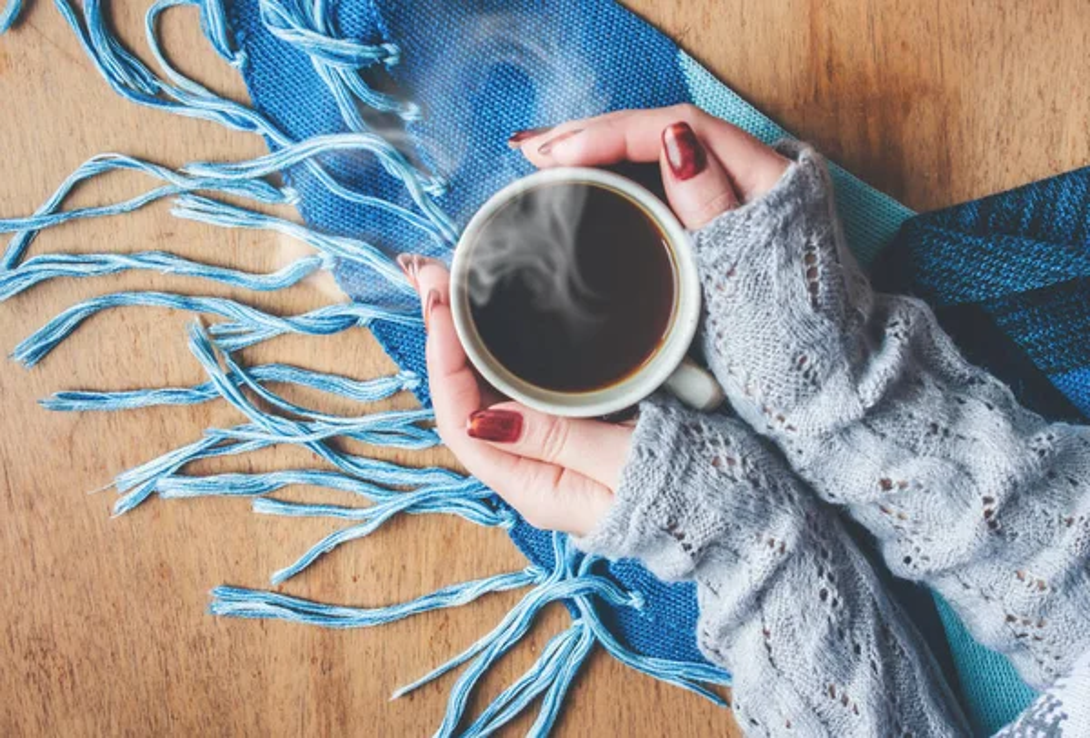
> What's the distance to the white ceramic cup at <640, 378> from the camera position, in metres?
0.491 metres or so.
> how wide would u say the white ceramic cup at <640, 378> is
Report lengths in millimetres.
80 millimetres, roughly.
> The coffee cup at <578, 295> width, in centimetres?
Looks like 8.4 centimetres.
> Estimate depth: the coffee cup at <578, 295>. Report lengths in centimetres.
Around 51.4 centimetres.
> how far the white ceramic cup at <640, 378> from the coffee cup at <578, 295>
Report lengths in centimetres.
About 4.2 centimetres, straight-line.
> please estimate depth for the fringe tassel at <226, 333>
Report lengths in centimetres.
Roughly 56.5 centimetres from the viewpoint.
